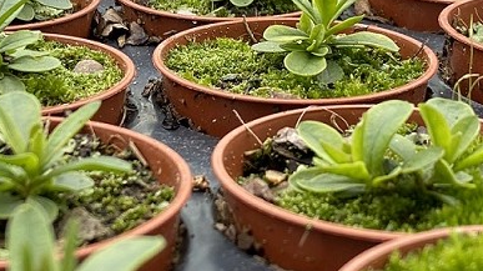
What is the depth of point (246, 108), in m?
0.326
